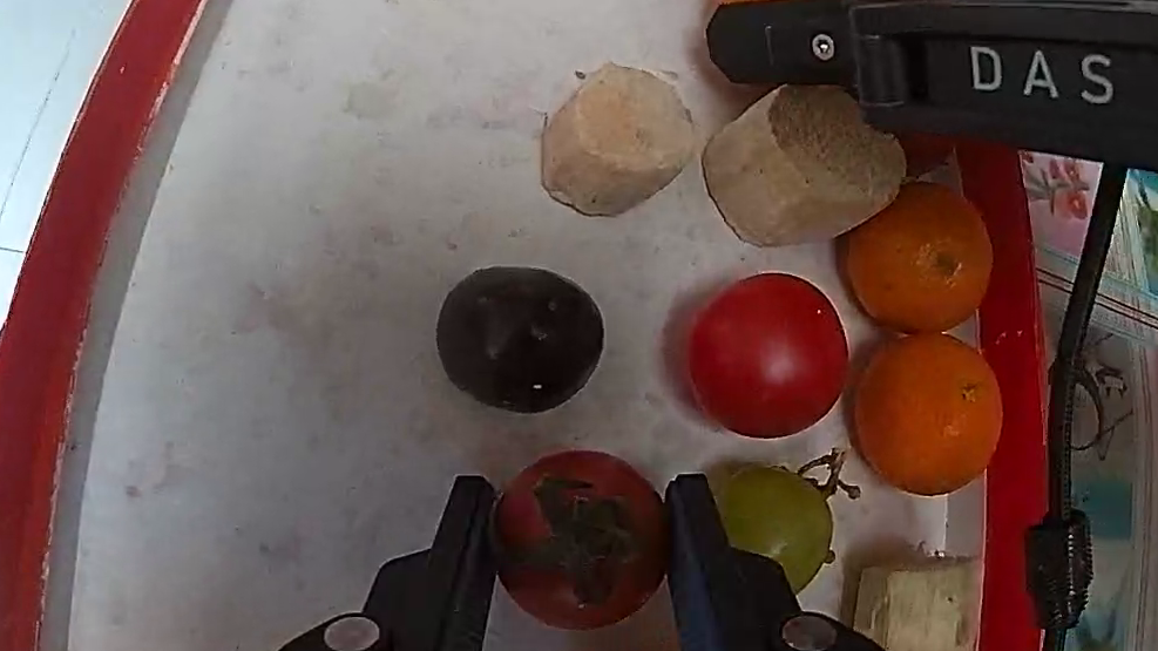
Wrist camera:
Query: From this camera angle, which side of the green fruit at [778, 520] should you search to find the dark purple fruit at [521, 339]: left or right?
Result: left
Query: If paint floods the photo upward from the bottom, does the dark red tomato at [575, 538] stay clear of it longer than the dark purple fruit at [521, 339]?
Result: no
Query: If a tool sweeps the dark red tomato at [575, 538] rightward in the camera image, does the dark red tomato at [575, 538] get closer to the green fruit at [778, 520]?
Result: yes
